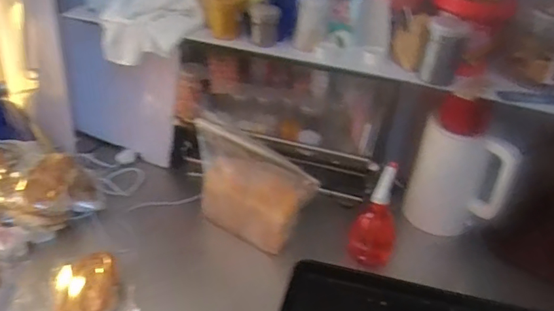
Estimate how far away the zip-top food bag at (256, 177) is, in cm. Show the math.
Opposite edges: (193, 122), (315, 194)
Actual size ~ 28.5 cm
Size in pixels = sqrt((315 - 193)**2 + (194 - 122)**2) = 142 px
Focal length ~ 490 px
Depth = focal length * actual size / size in pixels = 490 * 28.5 / 142 = 98.3 cm
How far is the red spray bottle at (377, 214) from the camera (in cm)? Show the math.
Opposite edges: (386, 164), (379, 267)
Actual size ~ 20.4 cm
Size in pixels = sqrt((386 - 379)**2 + (267 - 164)**2) = 103 px
Depth = focal length * actual size / size in pixels = 490 * 20.4 / 103 = 97.0 cm
